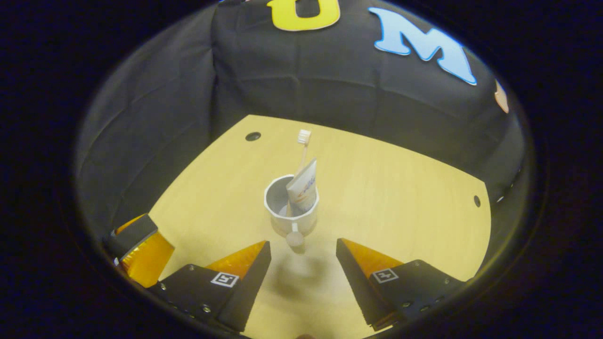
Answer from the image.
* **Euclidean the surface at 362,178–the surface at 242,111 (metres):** 0.700
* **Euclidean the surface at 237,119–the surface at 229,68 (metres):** 0.343
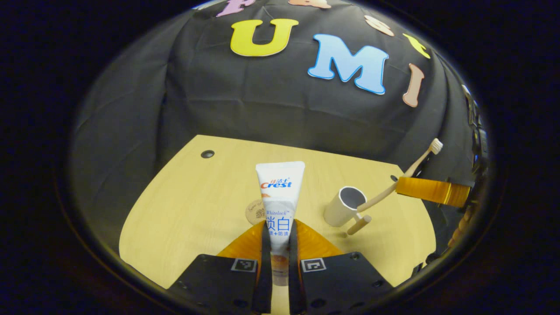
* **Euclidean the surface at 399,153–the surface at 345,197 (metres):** 0.874
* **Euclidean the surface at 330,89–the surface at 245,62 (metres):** 0.487
